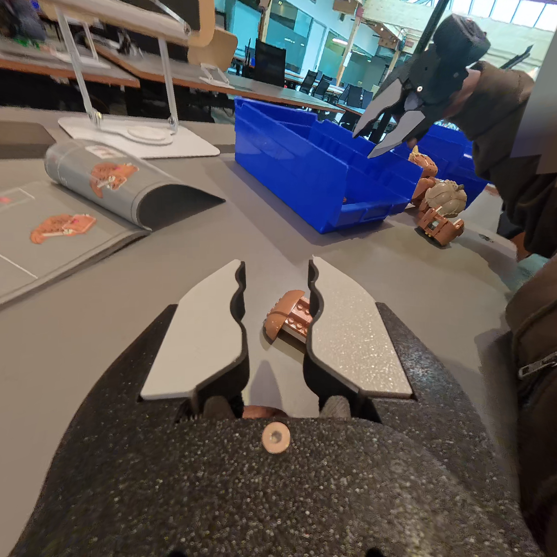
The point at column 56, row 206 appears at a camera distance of 23.1 cm.
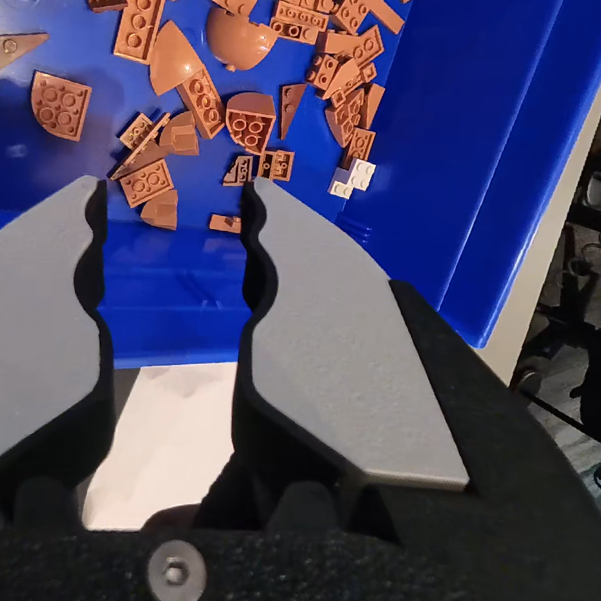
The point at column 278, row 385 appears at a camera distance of 7.8 cm.
